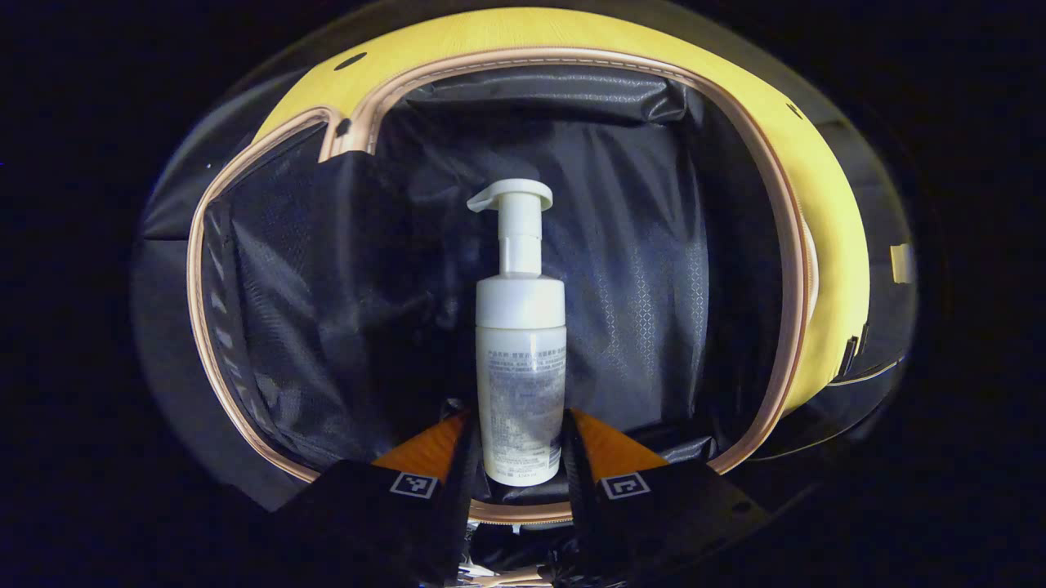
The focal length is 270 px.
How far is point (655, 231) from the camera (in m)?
0.157
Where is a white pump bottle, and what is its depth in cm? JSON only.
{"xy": [521, 359], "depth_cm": 10.7}
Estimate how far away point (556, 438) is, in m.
0.115
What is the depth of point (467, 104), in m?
0.119
